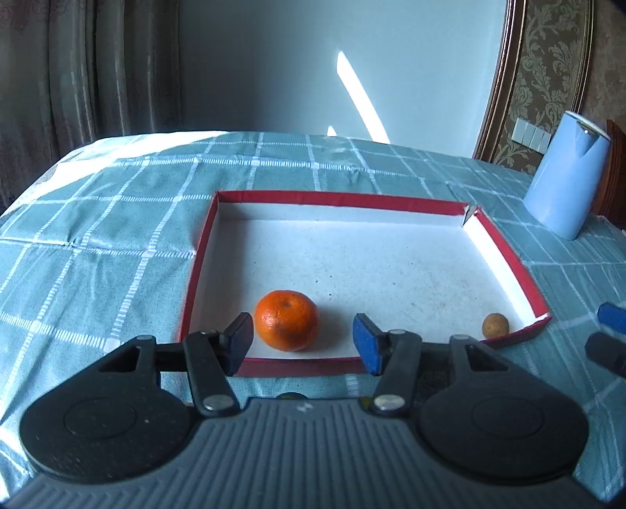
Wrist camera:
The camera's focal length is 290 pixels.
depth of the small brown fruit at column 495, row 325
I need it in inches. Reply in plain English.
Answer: Measured from the camera, the small brown fruit at column 495, row 325 is 8.0 in away.
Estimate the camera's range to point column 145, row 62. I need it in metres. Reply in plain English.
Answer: The z-distance from the camera to point column 145, row 62 is 0.808 m.
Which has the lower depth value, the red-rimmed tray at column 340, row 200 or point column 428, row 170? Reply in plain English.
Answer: Comparing how far the red-rimmed tray at column 340, row 200 and point column 428, row 170 are from the camera, the nearer is the red-rimmed tray at column 340, row 200.
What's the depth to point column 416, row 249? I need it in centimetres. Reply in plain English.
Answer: Point column 416, row 249 appears at a camera distance of 30.4 cm.
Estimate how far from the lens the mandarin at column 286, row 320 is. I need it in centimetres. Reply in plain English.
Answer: The estimated depth of the mandarin at column 286, row 320 from the camera is 18.3 cm.
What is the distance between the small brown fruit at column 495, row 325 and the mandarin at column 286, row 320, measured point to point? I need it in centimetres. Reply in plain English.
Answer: Measured point to point, the small brown fruit at column 495, row 325 and the mandarin at column 286, row 320 are 17.6 cm apart.
